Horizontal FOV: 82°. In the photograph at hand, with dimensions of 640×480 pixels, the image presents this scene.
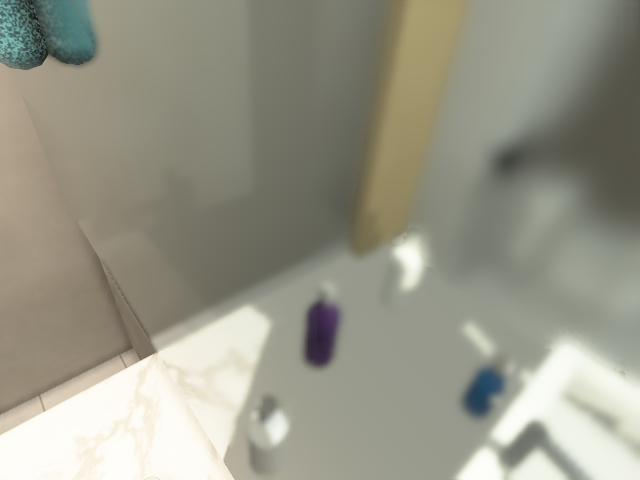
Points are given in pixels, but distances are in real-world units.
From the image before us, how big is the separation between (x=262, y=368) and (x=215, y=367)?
0.11 meters

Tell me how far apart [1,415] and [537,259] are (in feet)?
6.33

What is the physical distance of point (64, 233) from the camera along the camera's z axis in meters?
1.22

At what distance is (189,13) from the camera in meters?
0.14

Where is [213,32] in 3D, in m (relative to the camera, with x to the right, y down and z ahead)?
(-0.037, -0.072, 0.127)

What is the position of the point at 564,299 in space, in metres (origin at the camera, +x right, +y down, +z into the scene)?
(0.046, 0.011, 0.070)

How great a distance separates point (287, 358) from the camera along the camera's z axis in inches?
7.21

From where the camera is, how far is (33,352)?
1359 mm

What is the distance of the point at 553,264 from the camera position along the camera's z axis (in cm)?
6.9

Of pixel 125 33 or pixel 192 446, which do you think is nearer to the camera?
pixel 125 33

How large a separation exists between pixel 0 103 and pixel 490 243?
126.6 centimetres

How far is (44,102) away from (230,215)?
0.52 meters

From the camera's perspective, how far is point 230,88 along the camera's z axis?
132 mm

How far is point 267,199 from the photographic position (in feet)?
0.46

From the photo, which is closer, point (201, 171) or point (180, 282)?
point (201, 171)

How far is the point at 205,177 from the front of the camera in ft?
0.59

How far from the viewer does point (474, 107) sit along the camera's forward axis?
69mm

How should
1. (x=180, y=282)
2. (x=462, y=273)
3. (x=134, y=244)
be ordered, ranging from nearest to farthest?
(x=462, y=273) < (x=180, y=282) < (x=134, y=244)

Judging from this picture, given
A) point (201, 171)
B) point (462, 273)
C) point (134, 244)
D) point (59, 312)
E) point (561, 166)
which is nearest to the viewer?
point (561, 166)

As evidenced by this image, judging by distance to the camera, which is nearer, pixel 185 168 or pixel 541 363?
pixel 541 363

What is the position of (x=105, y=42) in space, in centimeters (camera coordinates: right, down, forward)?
(-12.8, -11.8, 22.0)

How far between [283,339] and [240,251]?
0.156ft

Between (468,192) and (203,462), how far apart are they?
698mm
